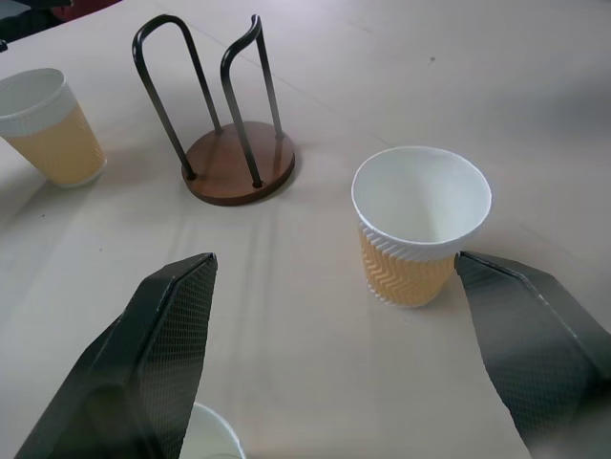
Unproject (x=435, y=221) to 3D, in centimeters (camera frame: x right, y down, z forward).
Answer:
(8.4, -0.5, 23.3)

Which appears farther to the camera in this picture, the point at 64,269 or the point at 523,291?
the point at 64,269

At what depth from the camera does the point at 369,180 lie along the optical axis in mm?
217

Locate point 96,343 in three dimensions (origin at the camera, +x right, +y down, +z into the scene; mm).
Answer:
(-35, 19, 63)

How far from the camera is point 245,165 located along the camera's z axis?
0.34 meters

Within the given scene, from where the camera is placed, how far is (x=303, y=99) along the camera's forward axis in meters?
0.41

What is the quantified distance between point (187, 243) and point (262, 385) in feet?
0.43

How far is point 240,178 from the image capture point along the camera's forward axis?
1.085 feet

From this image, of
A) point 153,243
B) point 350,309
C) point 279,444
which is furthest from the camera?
point 153,243

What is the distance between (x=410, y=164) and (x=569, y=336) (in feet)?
0.57

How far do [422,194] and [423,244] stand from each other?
58 millimetres

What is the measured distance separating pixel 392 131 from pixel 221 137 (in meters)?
0.17

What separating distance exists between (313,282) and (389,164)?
9.9cm

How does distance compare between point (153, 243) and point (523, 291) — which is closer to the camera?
point (523, 291)

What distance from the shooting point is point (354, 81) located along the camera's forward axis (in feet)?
1.38

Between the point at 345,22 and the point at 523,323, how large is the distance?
1.746 ft

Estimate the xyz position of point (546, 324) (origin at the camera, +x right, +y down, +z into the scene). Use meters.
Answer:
(0.045, 0.017, 0.067)

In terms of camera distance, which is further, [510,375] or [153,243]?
[153,243]

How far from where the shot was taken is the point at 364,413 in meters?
0.21

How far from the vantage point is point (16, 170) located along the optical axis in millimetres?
383

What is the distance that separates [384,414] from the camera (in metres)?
0.21

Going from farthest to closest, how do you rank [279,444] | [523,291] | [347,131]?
[347,131], [279,444], [523,291]

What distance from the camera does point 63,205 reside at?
1.134ft
